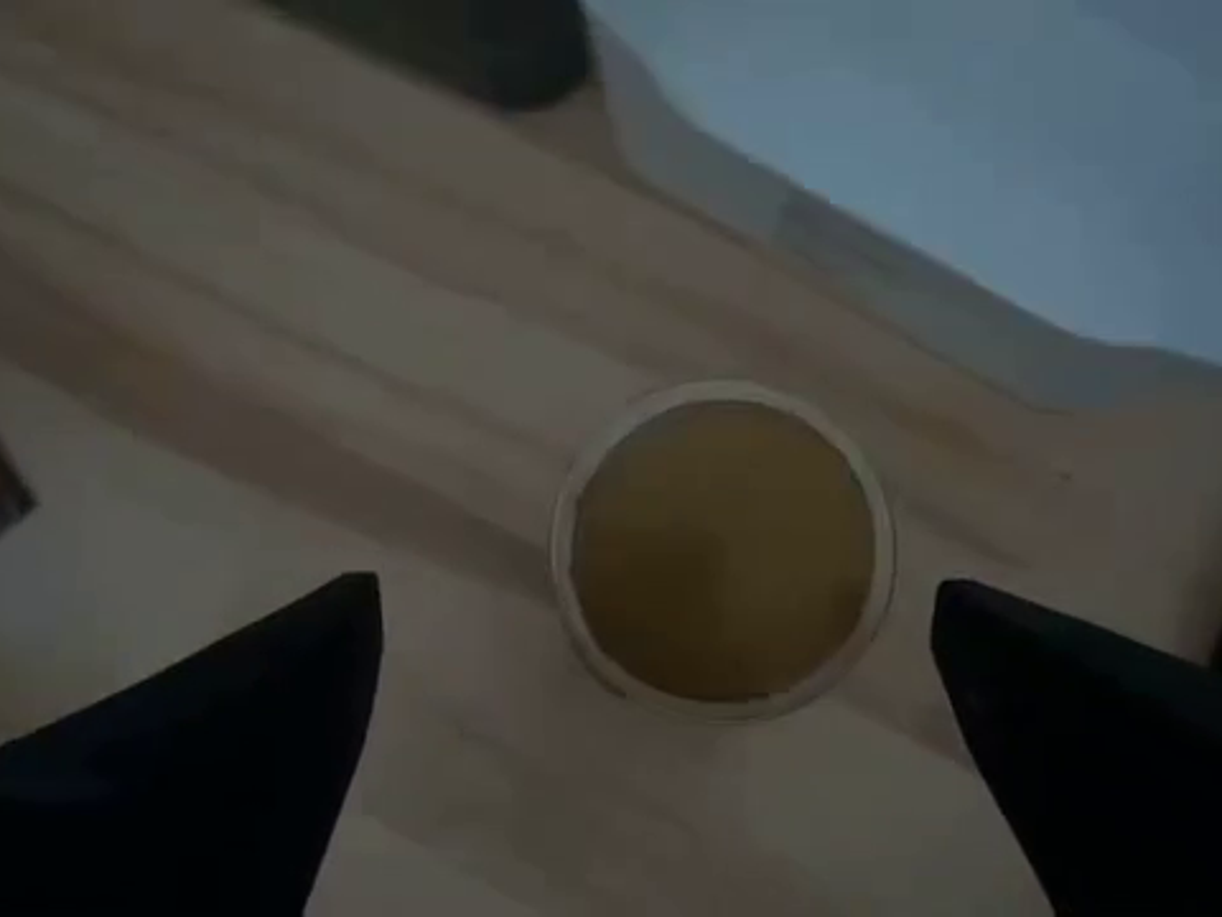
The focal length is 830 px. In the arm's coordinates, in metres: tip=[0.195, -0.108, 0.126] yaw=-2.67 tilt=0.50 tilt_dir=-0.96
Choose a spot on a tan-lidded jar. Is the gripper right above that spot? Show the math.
Tan-lidded jar: at (721, 546)
Spot straight below the gripper: (666, 597)
Error right in the image ≈ 0.009 m
Error up in the image ≈ 0.009 m
Image right, in the arm's axes = (cos(yaw), sin(yaw)) = (cos(-2.67), sin(-2.67)) = (-0.891, -0.454)
Image up, in the arm's axes = (-sin(yaw), cos(yaw)) = (0.454, -0.891)
Move = error right × image right + error up × image up = 0.009 × (-0.891, -0.454) + 0.009 × (0.454, -0.891) = (-0.004, -0.012) m
New position = tip + move = (0.195, -0.108) + (-0.004, -0.012) = (0.191, -0.120) m
Distance to move = √((-0.004)² + (-0.012)²) = 0.013 m
Lined up (within 0.02 m)? 0.013 < 0.02, so yes
